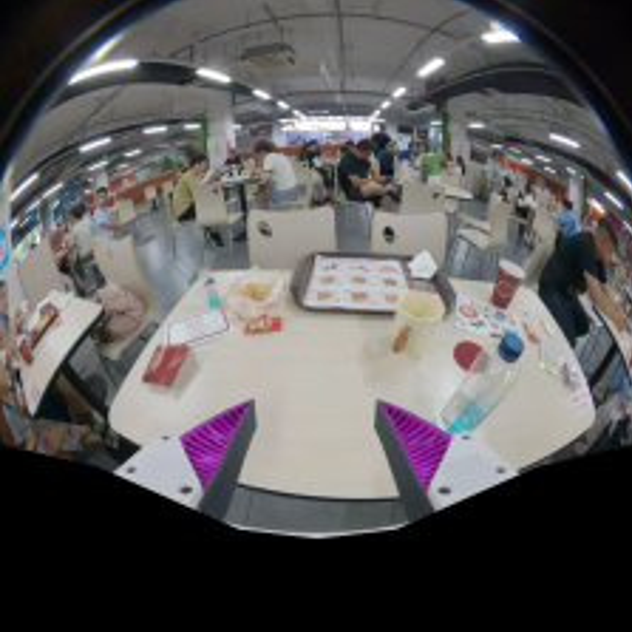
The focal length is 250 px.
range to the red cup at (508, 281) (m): 0.51
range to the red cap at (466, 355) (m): 0.46
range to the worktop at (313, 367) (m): 0.46
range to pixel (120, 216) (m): 3.00
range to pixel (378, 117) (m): 5.21
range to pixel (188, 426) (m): 0.36
